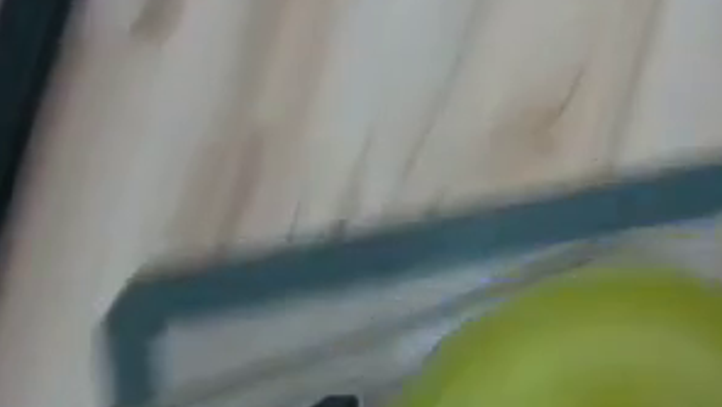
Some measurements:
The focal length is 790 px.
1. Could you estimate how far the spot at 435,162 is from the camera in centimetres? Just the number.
32.8
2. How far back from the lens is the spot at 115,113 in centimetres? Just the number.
37.4
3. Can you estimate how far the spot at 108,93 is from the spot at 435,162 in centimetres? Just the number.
14.8
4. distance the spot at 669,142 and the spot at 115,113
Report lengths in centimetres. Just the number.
23.6
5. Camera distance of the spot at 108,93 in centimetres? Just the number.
37.7
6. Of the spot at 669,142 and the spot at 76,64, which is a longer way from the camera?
spot at 76,64
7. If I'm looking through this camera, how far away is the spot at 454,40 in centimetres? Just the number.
33.6
